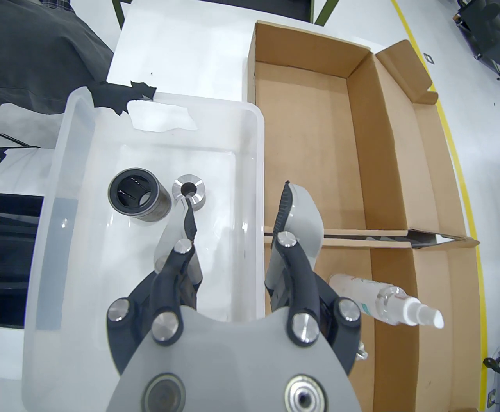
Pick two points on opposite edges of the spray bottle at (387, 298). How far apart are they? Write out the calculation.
True span ≈ 4.0 cm
Edge pixels: (378, 320), (394, 285)
Span in pixels = √((394 − 378)² + (320 − 285)²) = 38 px
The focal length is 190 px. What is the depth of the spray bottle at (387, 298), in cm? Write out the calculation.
Distance from the camera = focal length × true span ÷ span in pixels = 190 × 4.0 ÷ 38 = 20.0 cm
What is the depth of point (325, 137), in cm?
32.4
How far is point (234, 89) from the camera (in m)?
0.318
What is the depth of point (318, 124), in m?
0.327
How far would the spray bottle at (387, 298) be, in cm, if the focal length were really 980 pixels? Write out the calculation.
Distance from the camera = focal length × true span ÷ span in pixels = 980 × 4.0 ÷ 38 = 103.2 cm
